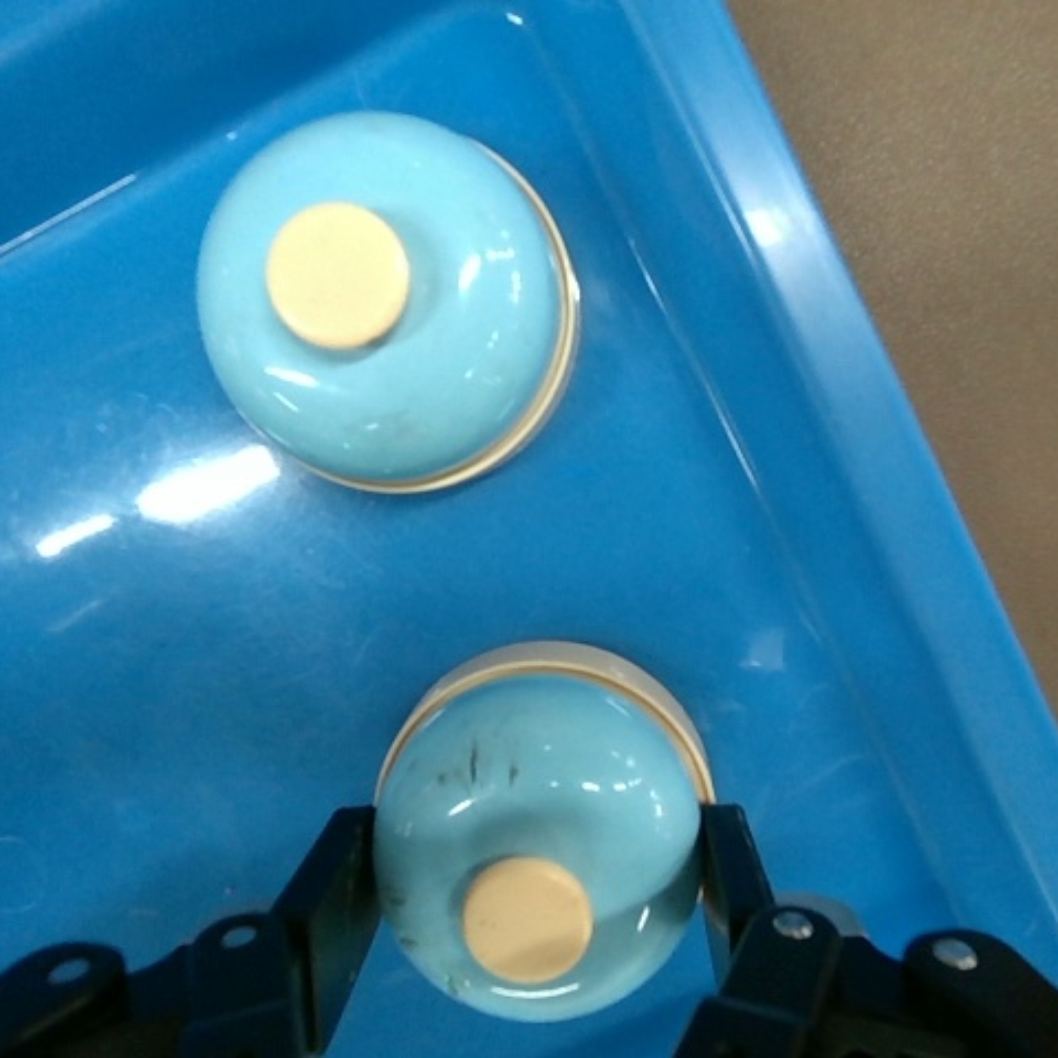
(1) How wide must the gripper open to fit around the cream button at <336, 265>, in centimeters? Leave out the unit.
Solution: 1.9
